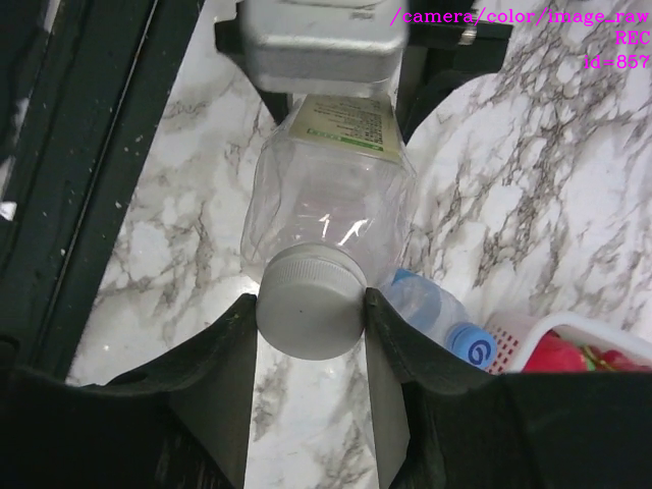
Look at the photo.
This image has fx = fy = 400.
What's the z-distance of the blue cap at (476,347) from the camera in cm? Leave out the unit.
28.8
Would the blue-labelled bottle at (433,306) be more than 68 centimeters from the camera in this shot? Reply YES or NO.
NO
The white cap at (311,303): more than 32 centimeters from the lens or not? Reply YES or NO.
NO
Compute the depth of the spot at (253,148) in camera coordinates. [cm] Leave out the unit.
38.2
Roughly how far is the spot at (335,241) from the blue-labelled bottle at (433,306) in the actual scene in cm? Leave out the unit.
19.2
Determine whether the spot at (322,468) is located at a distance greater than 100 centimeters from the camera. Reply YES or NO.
NO
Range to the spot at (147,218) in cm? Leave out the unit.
37.6
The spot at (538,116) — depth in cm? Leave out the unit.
43.7
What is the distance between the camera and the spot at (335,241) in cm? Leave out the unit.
16.5
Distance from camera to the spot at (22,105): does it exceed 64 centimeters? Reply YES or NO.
NO
